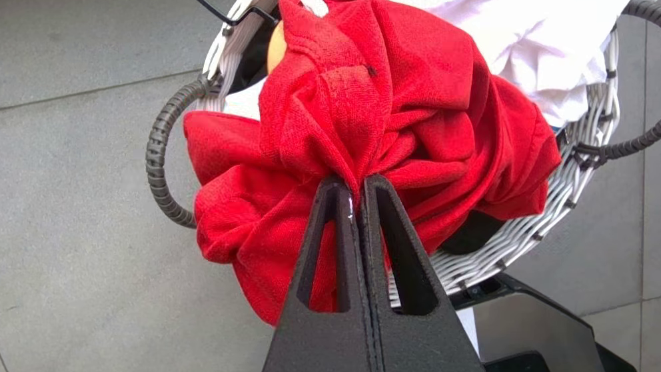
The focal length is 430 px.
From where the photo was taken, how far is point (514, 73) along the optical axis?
388 mm

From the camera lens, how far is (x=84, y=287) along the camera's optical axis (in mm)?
721

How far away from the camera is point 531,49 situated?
0.377 m

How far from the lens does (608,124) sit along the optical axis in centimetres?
41.1

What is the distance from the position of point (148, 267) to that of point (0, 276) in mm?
237

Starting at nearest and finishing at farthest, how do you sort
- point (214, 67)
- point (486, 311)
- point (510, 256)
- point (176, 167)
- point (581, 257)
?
point (214, 67) → point (510, 256) → point (486, 311) → point (176, 167) → point (581, 257)

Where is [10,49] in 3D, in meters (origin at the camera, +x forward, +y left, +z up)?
(0.609, 0.462, 0.196)

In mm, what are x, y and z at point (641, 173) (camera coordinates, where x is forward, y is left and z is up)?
(840, -589, 24)

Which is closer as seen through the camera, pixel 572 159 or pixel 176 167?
pixel 572 159

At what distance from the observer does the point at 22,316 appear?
71.6cm

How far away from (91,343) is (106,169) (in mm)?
326

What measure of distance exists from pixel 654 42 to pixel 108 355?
1129 millimetres

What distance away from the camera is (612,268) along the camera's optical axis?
2.866 ft

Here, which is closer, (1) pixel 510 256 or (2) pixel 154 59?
(1) pixel 510 256

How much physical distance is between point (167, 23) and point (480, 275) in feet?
1.822

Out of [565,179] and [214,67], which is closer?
[214,67]

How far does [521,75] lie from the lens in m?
0.386

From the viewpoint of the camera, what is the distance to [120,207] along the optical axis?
694mm

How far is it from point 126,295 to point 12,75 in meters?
0.388

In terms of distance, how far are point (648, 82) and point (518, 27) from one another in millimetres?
609

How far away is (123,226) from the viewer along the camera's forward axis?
0.702 metres

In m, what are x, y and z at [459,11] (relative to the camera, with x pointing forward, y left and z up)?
(0.374, -0.108, 0.147)

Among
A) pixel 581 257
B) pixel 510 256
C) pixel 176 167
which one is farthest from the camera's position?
pixel 581 257
